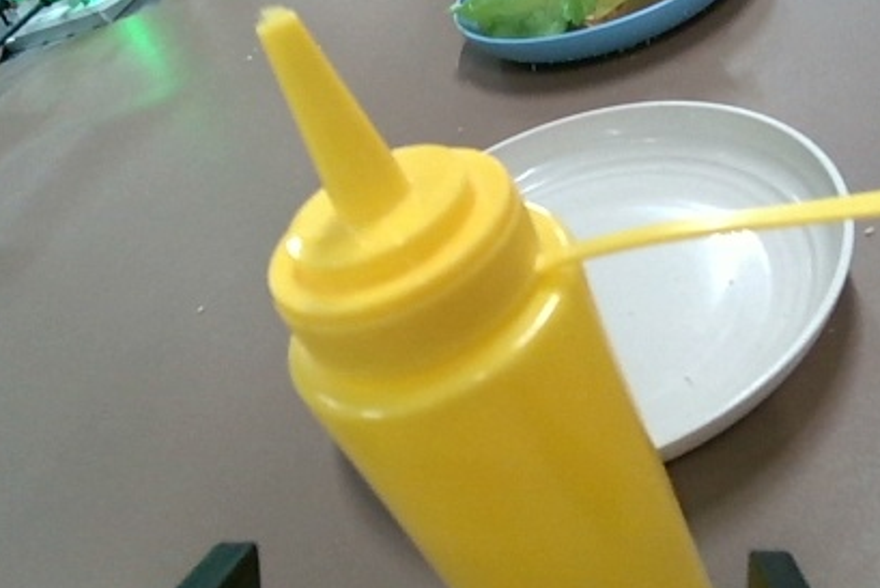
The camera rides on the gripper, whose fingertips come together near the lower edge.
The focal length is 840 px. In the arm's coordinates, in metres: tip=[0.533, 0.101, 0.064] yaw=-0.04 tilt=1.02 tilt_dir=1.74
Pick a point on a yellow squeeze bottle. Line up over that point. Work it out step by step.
Yellow squeeze bottle: pixel (448, 356)
Where the gripper would land: (512, 567)
Gap right in the image ≈ 0.020 m (measured in the arm's xy plane; from this camera angle, the point appears left of the landing spot)
Gap up in the image ≈ -0.013 m (measured in the arm's xy plane; from this camera angle, the point appears above the landing spot)
Image right, in the arm's axes = (cos(yaw), sin(yaw)) = (cos(-0.04), sin(-0.04)) = (0.999, -0.040)
Image up, in the arm's axes = (-sin(yaw), cos(yaw)) = (0.040, 0.999)
Move = gap right * image right + gap up * image up = 0.020 * (0.999, -0.040) + (-0.013) * (0.040, 0.999) = (0.019, -0.014) m
Target = tip + move = (0.533, 0.101) + (0.019, -0.014) = (0.552, 0.087) m
Length of the move = sqrt(0.019^2 + (-0.014)^2) = 0.024 m
Lined up before moving (within 0.02 m)? 0.024 >= 0.02, so no
